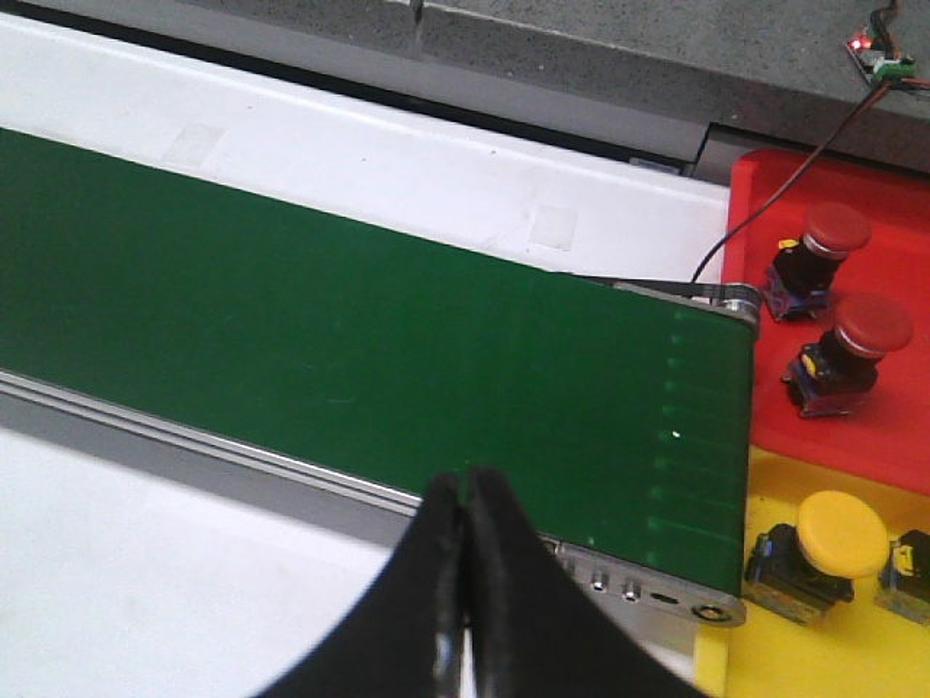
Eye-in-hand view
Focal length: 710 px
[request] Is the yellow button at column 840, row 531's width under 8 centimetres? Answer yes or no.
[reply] Yes
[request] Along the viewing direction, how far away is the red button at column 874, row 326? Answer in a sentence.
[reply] Relative to the camera, the red button at column 874, row 326 sits at a depth of 37 centimetres.
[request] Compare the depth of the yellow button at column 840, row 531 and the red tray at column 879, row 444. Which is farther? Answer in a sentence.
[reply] Between the red tray at column 879, row 444 and the yellow button at column 840, row 531, the one that lies farther from the camera is the red tray.
